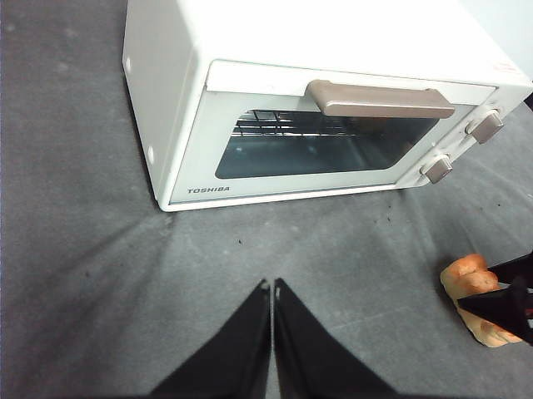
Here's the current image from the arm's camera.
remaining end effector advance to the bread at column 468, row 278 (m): 0.272
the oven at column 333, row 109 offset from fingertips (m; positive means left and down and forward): (-0.041, -0.038, 0.160)
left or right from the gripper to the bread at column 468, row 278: right
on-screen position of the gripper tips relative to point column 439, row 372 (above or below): above
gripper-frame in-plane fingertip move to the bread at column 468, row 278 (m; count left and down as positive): (-0.223, 0.167)
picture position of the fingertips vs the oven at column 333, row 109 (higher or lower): lower
